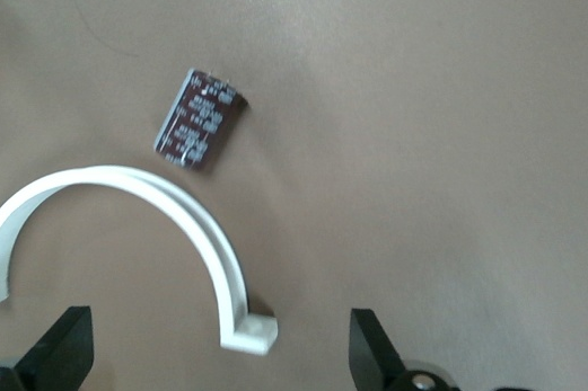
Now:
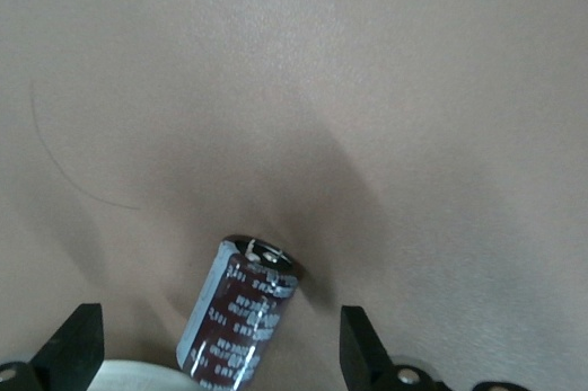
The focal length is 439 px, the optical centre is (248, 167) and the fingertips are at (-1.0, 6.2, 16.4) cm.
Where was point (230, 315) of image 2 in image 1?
[189, 109]
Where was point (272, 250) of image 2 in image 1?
[225, 81]
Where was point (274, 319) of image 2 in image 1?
[218, 117]
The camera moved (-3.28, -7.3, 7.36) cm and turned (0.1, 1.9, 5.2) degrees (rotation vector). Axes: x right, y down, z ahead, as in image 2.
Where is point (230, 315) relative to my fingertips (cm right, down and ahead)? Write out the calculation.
Match in image 1: (189, 109)
Lens distortion: small
With the camera's turn undone = (189, 109) rotated by (-0.1, -1.9, -5.2) degrees = (169, 116)
Disparity in y = 116 - 315 = -199 px
Pixels from centre = 116 - 167 = -51 px
Depth = (focal length × move down - pixels from centre × move ahead) / disparity = (439 × (-7.3) - (-51) × 7.36) / (-199) = (-3204.7 - (-375.36)) / (-199) = -2829.34 / (-199) = 14.2 cm
Right of the camera = (x - centre x) × depth / focal length = (230 - 248) × 14.2 / 439 = -0.6 cm
Down from the camera = (y - centre y) × depth / focal length = (315 - 167) × 14.2 / 439 = 4.8 cm
From the fingertips = (right, down, depth) - fingertips = (-0.6, 4.8, 14.2) - (-1.0, 6.2, 16.4) = (0.4, -1.4, -2.2) cm
Between the fingers? maybe
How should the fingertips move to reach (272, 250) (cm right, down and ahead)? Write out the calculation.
Match in image 1: (225, 81)
Lens distortion: small
With the camera's turn undone = (225, 81) rotated by (-0.1, -1.9, -5.2) degrees = (203, 85)
Disparity in y = 85 - 250 = -165 px
Pixels from centre = 85 - 167 = -82 px
Depth = (focal length × move down - pixels from centre × move ahead) / disparity = (439 × (-7.3) - (-82) × 7.36) / (-165) = (-3204.7 - (-603.52)) / (-165) = -2601.18 / (-165) = 15.8 cm
Right of the camera = (x - centre x) × depth / focal length = (272 - 248) × 15.8 / 439 = 0.9 cm
Down from the camera = (y - centre y) × depth / focal length = (250 - 167) × 15.8 / 439 = 3.0 cm
From the fingertips = (right, down, depth) - fingertips = (0.9, 3.0, 15.8) - (-1.0, 6.2, 16.4) = (1.9, -3.2, -0.6) cm
Between the fingers? no
